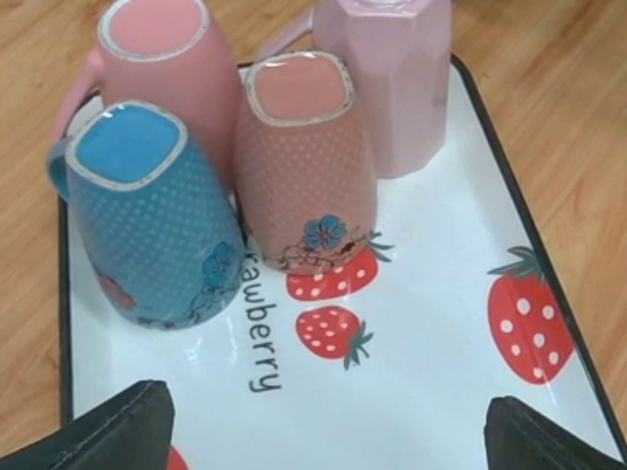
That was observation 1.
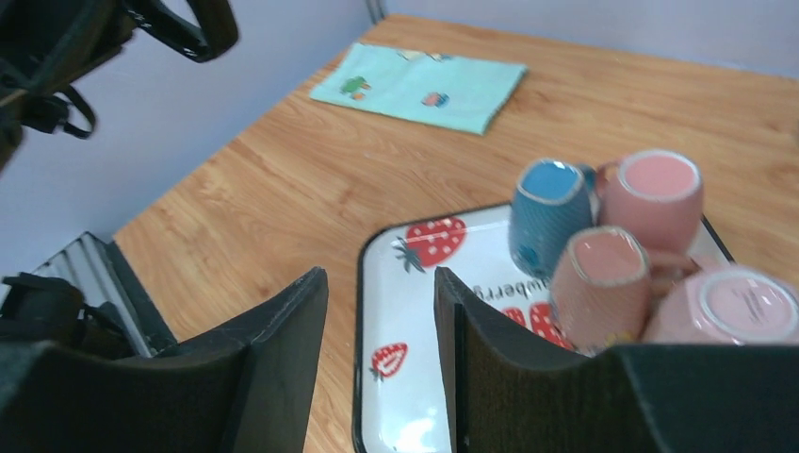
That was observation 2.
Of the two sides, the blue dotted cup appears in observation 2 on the right.
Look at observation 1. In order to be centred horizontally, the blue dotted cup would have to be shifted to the right.
